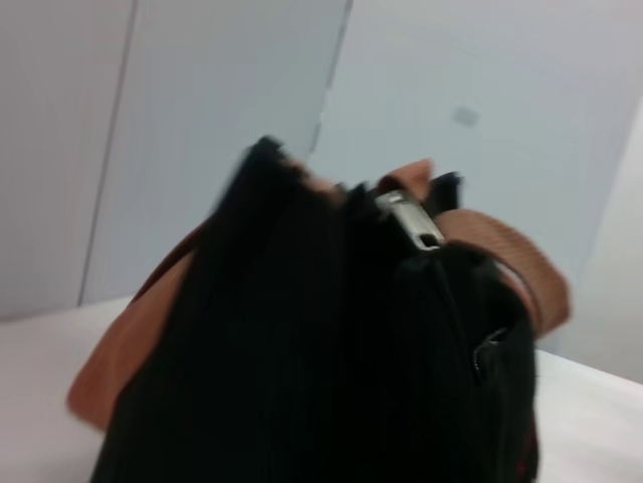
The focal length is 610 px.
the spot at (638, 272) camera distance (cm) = 164
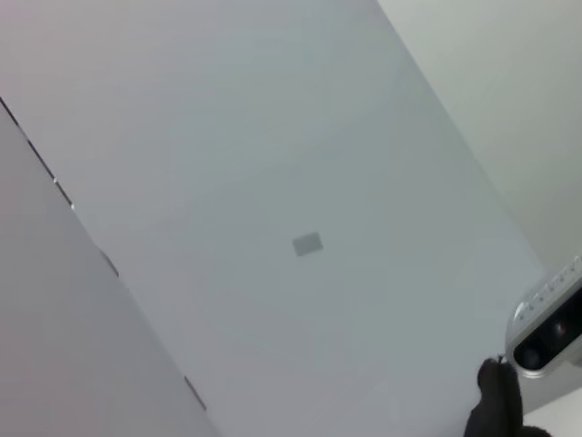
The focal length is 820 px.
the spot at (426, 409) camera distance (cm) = 93
